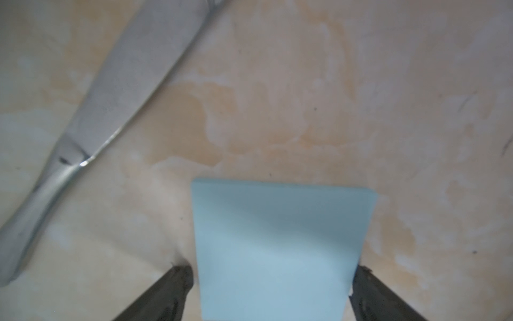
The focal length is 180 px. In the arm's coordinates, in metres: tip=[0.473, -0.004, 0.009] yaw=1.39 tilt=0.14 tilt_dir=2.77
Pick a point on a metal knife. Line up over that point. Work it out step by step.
Metal knife: pixel (163, 29)
Going straight down, the gripper lands at: (261, 269)
Gap right in the image ≈ -0.032 m
Gap up in the image ≈ 0.100 m
Image right, in the arm's axes = (cos(yaw), sin(yaw)) = (cos(1.39), sin(1.39)) = (0.180, 0.984)
Image up, in the arm's axes = (-sin(yaw), cos(yaw)) = (-0.984, 0.180)
Move = gap right × image right + gap up × image up = -0.032 × (0.180, 0.984) + 0.100 × (-0.984, 0.180) = (-0.104, -0.013) m
New position = tip + move = (0.473, -0.004) + (-0.104, -0.013) = (0.369, -0.017) m
Distance to move = √((-0.104)² + (-0.013)²) = 0.105 m
Lined up to begin with (within 0.02 m)? 0.105 ≥ 0.02, so no
